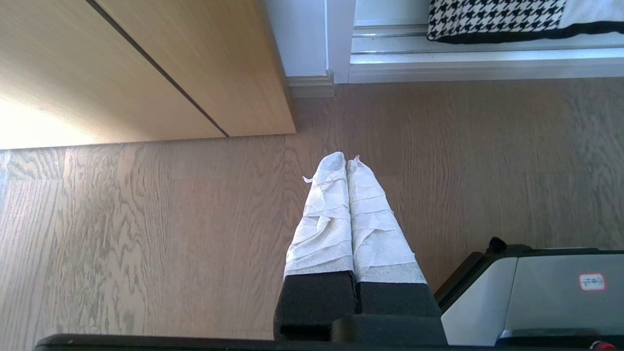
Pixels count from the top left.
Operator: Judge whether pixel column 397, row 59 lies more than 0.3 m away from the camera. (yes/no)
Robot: Yes
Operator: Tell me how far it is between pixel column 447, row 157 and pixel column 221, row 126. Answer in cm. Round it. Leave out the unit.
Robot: 52
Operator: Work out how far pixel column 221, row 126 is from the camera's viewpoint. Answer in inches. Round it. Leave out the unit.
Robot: 27
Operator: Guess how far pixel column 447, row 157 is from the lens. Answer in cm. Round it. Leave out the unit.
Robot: 75
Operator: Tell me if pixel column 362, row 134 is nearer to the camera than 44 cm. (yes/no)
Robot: No
